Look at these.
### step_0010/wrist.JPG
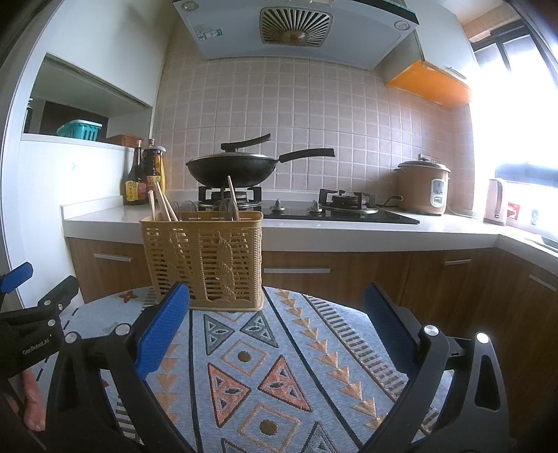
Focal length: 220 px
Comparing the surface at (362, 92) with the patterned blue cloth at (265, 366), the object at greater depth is the surface at (362, 92).
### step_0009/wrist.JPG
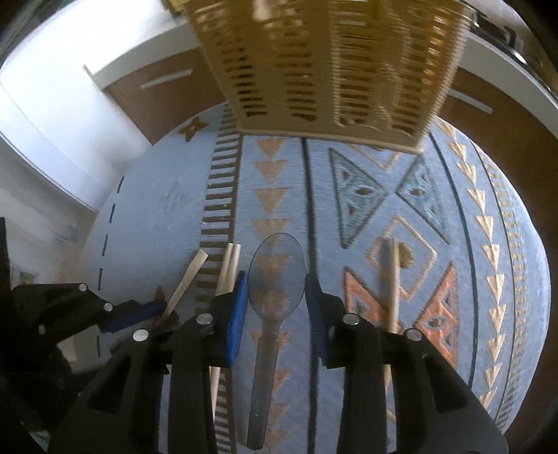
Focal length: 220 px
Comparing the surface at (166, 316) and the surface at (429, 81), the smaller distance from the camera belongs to the surface at (429, 81).
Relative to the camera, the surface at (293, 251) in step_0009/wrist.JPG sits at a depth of 0.147 m.
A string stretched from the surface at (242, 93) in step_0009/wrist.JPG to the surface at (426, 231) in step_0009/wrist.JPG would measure 0.181 m.
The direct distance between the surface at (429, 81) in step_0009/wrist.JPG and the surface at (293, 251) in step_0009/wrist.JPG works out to 0.154 m.
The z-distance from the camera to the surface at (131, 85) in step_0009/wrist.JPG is 0.303 m.
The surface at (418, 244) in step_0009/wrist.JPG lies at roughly 0.132 m from the camera.
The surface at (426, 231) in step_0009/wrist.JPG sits 0.133 m from the camera.
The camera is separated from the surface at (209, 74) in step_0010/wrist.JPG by 0.847 m.
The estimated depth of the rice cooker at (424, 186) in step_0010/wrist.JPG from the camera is 0.766 m.
